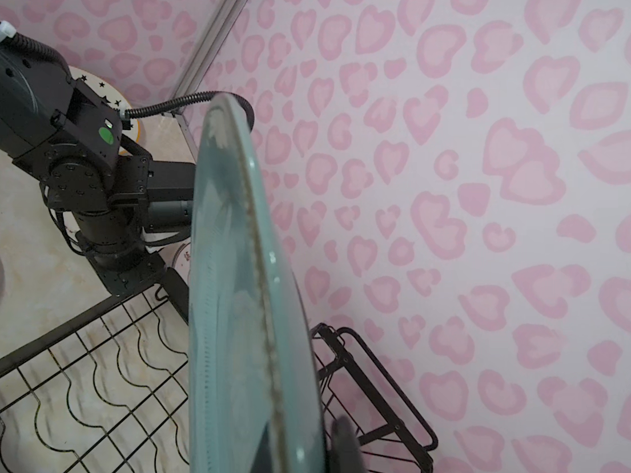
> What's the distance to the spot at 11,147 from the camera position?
Approx. 27.9 cm.
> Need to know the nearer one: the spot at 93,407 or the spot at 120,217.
The spot at 120,217.
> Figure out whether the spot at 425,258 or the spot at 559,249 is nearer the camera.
The spot at 559,249.
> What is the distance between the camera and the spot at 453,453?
Approx. 56.9 cm.
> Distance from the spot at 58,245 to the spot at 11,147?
Approx. 33.1 cm.
